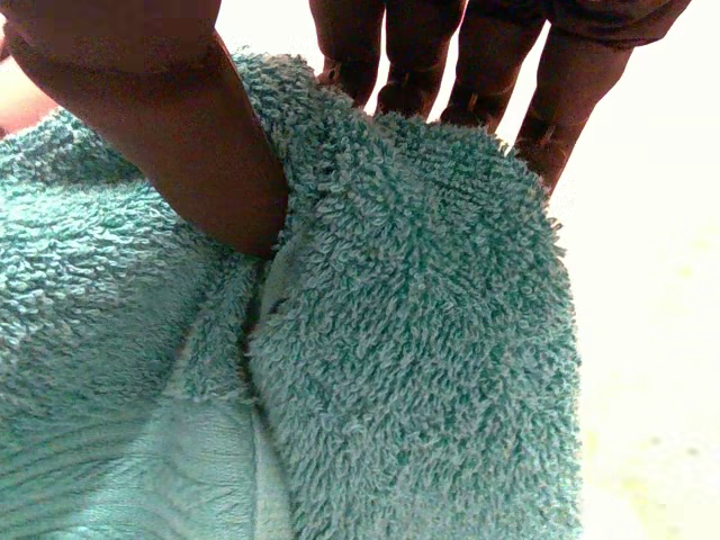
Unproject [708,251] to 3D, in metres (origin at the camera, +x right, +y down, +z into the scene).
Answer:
(0.443, -0.019, 0.552)

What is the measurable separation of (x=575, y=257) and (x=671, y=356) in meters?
0.180

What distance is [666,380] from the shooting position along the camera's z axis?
56.8 cm

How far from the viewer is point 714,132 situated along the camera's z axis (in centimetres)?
56.3

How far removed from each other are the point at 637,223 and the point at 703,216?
74 mm

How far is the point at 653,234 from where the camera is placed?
1.960 feet

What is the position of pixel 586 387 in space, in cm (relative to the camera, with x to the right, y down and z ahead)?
(33.3, 17.5, 63.5)

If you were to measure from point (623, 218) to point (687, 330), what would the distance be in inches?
6.63

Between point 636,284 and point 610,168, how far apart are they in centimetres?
17.3

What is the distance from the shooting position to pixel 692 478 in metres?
0.539

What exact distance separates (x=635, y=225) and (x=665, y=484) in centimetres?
33.8

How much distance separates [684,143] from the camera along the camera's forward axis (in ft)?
1.916

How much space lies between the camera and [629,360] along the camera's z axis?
0.600 metres

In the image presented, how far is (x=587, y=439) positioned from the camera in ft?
2.056

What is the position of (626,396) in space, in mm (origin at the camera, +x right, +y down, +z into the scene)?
(368, 177, 598)

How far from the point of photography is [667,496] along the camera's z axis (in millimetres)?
554

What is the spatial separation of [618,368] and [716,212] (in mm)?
235

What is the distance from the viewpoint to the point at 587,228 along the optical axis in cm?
65.7
